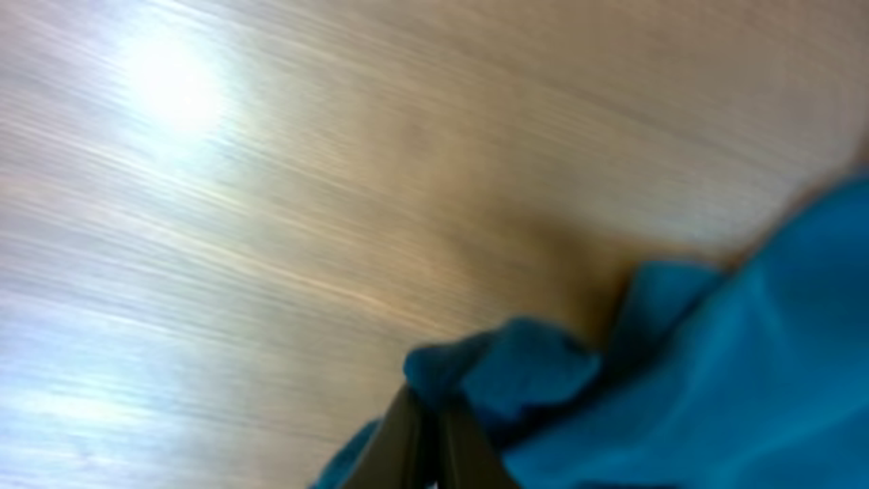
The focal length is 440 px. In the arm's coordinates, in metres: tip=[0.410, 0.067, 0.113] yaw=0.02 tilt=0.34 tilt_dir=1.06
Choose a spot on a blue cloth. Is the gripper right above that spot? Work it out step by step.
Blue cloth: at (720, 400)
Going straight down, the gripper lands at: (387, 273)
Gap right in the picture: about 0.192 m
Gap up in the picture: about -0.079 m
Picture right, in the arm's axes = (cos(yaw), sin(yaw)) = (cos(0.02), sin(0.02)) = (1.000, 0.020)
Picture up, in the arm's axes = (-sin(yaw), cos(yaw)) = (-0.020, 1.000)
Move = gap right * picture right + gap up * picture up = 0.192 * (1.000, 0.020) + (-0.079) * (-0.020, 1.000) = (0.194, -0.075) m
Goal = tip + move = (0.410, 0.067) + (0.194, -0.075) = (0.604, -0.008) m
Distance to move = sqrt(0.194^2 + (-0.075)^2) = 0.208 m
Lined up (within 0.02 m)? 0.208 >= 0.02, so no
